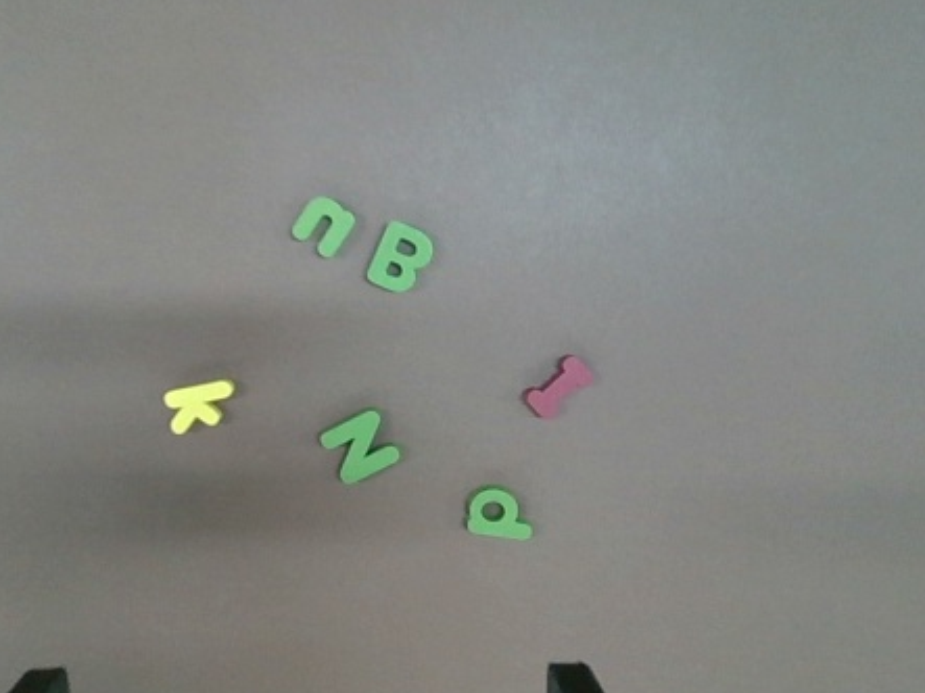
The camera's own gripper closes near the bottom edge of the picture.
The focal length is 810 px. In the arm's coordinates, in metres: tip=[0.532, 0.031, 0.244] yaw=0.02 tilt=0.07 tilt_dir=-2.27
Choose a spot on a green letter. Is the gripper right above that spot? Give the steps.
Green letter: pixel (366, 462)
Going straight down, the gripper lands at: (359, 422)
Offset right in the picture ≈ 0.004 m
Offset up in the picture ≈ -0.020 m
Picture right, in the arm's axes = (cos(yaw), sin(yaw)) = (cos(0.02), sin(0.02)) = (1.000, 0.020)
Picture up, in the arm's axes = (-sin(yaw), cos(yaw)) = (-0.020, 1.000)
Move = offset right · picture right + offset up · picture up = 0.004 · (1.000, 0.020) + (-0.020) · (-0.020, 1.000) = (0.004, -0.020) m
New position = tip + move = (0.532, 0.031) + (0.004, -0.020) = (0.536, 0.011) m
Length of the move = √(0.004² + (-0.020)²) = 0.02040 m
Lined up (within 0.02 m)? 0.02040 ≥ 0.02, so no
